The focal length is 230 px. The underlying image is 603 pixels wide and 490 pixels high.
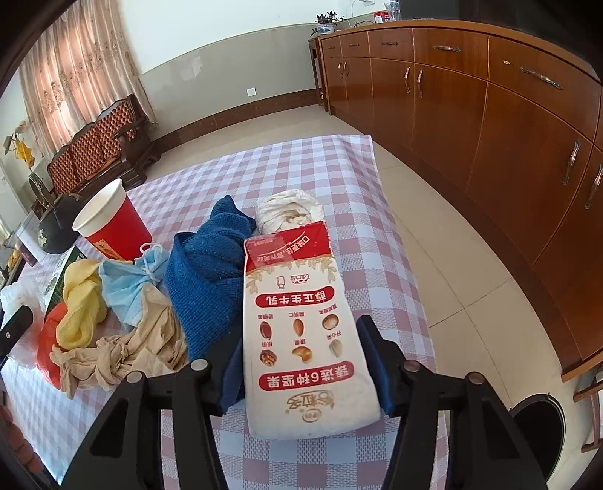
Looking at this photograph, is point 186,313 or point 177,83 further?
point 177,83

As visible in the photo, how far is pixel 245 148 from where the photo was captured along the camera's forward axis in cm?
154.7

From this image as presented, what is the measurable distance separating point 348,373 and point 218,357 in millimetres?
51

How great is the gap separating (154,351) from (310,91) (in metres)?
2.628

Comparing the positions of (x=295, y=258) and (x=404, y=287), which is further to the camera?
(x=404, y=287)

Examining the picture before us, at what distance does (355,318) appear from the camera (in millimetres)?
127

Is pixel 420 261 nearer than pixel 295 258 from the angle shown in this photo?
No

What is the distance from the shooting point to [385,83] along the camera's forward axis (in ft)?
2.850

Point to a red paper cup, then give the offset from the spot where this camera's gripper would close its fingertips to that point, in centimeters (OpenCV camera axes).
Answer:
(113, 226), offset (-16.6, -6.5, 1.9)

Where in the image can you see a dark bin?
[539,426]

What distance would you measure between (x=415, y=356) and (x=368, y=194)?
0.501ft

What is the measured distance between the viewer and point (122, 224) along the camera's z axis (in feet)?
0.518

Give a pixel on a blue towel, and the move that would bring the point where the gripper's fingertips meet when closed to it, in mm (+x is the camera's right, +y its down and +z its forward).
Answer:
(211, 271), offset (-50, -30, -12)

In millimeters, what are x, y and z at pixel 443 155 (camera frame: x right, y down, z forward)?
(563, -420, 743)

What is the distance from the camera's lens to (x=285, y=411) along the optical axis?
7.2cm

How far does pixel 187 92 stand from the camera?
1658 millimetres

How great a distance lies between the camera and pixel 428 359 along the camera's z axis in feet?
0.405

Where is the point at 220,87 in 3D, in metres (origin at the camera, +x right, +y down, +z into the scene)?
(-0.837, -1.720, 1.734)

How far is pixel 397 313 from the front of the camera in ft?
0.425

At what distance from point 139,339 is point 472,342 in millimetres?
698
